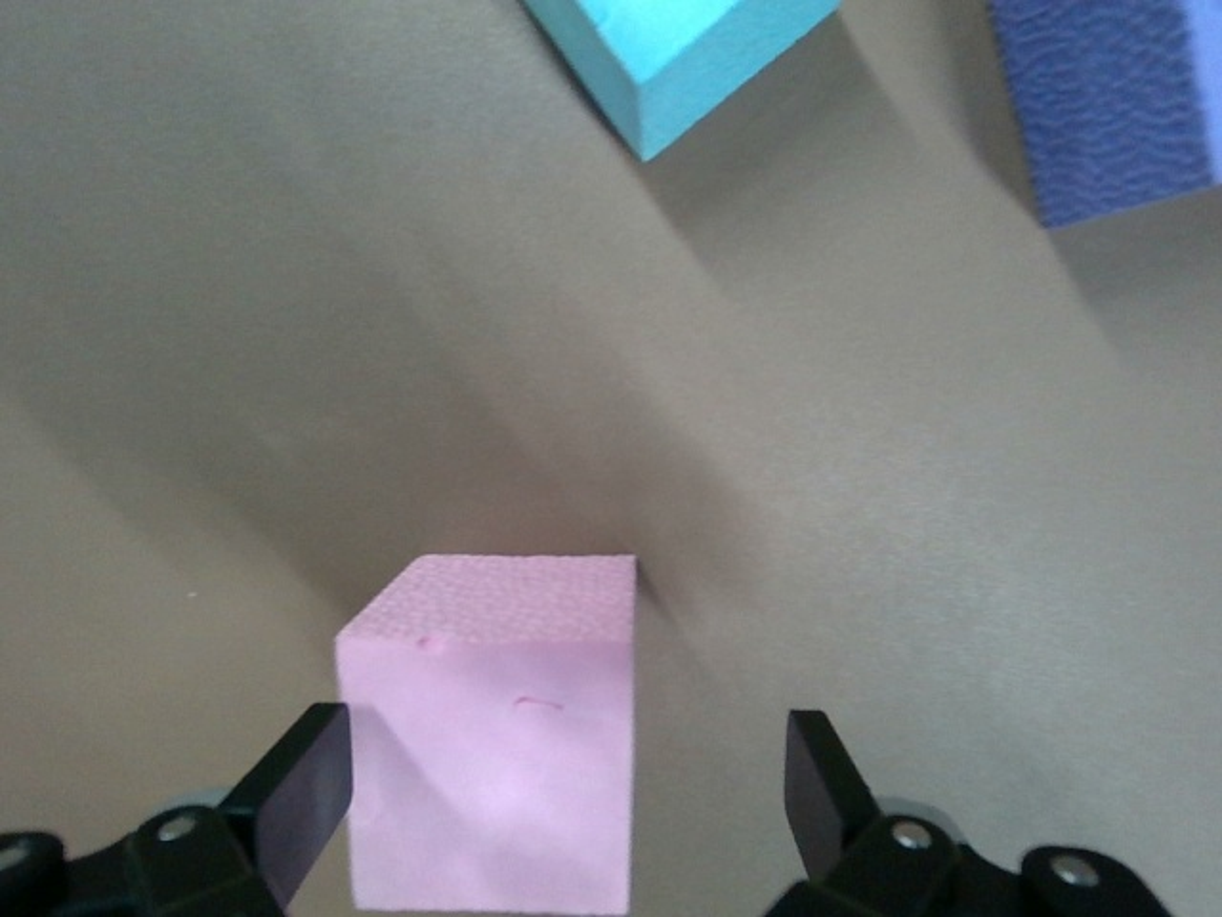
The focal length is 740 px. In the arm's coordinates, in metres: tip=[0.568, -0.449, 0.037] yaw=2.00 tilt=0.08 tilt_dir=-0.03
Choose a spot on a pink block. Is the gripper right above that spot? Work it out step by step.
Pink block: at (485, 669)
Spot straight below the gripper: (570, 746)
Error right in the image ≈ -0.015 m
Error up in the image ≈ 0.025 m
Image right, in the arm's axes = (cos(yaw), sin(yaw)) = (cos(2.00), sin(2.00)) = (-0.416, 0.909)
Image up, in the arm's axes = (-sin(yaw), cos(yaw)) = (-0.909, -0.416)
Move = error right * image right + error up * image up = -0.015 * (-0.416, 0.909) + 0.025 * (-0.909, -0.416) = (-0.016, -0.024) m
Goal = tip + move = (0.568, -0.449) + (-0.016, -0.024) = (0.552, -0.473) m
Length of the move = sqrt((-0.016)^2 + (-0.024)^2) = 0.029 m
Lined up (within 0.02 m)? 0.029 >= 0.02, so no
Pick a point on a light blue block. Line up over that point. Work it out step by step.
Light blue block: at (659, 62)
Spot straight below the gripper: (570, 746)
Error right in the image ≈ 0.020 m
Error up in the image ≈ 0.135 m
Image right, in the arm's axes = (cos(yaw), sin(yaw)) = (cos(2.00), sin(2.00)) = (-0.416, 0.909)
Image up, in the arm's axes = (-sin(yaw), cos(yaw)) = (-0.909, -0.416)
Move = error right * image right + error up * image up = 0.020 * (-0.416, 0.909) + 0.135 * (-0.909, -0.416) = (-0.131, -0.038) m
Goal = tip + move = (0.568, -0.449) + (-0.131, -0.038) = (0.437, -0.487) m
Length of the move = sqrt((-0.131)^2 + (-0.038)^2) = 0.136 m
Already lined up (within 0.02 m)? 0.136 >= 0.02, so no
